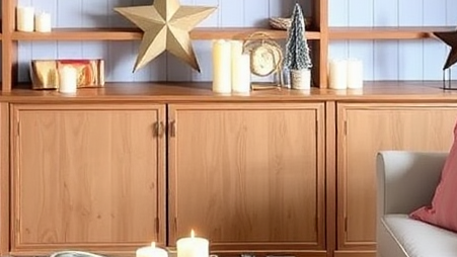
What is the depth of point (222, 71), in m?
5.402
